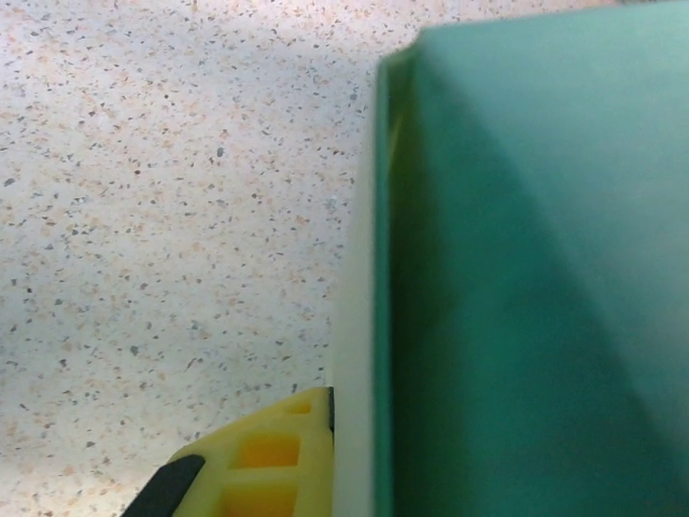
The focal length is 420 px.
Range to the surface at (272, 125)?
Roughly 22.9 centimeters.
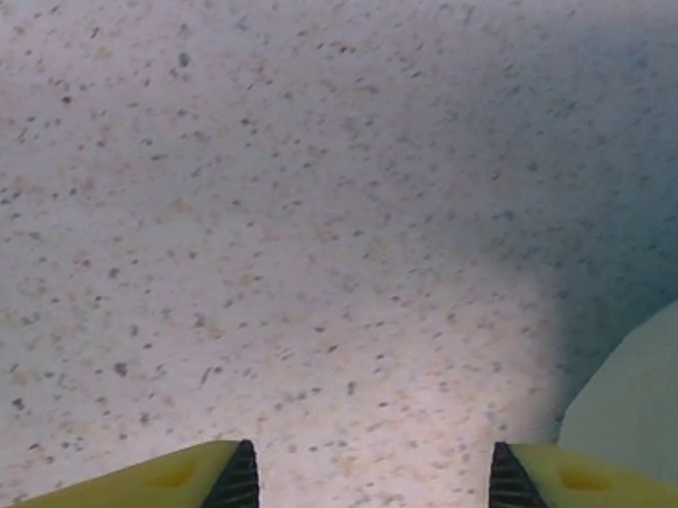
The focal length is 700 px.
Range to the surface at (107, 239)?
Roughly 21.4 centimeters.
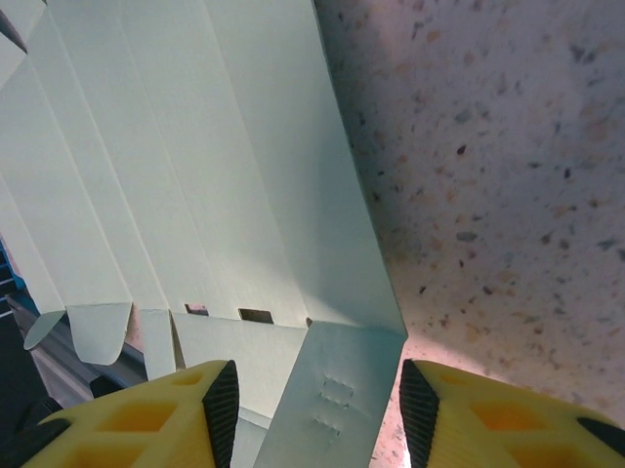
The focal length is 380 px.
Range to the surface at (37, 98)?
Roughly 20.4 centimeters.
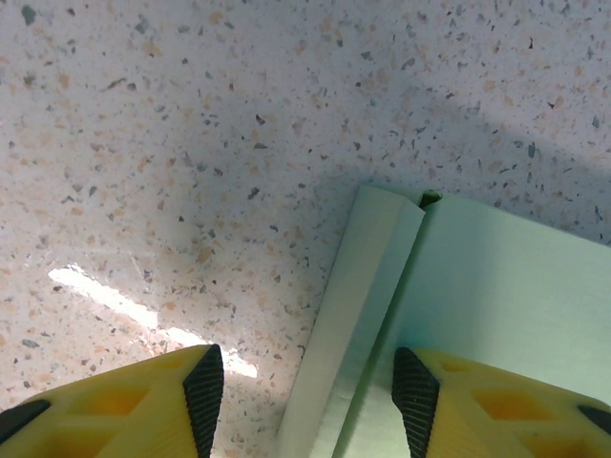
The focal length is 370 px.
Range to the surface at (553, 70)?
Roughly 12.3 centimeters.
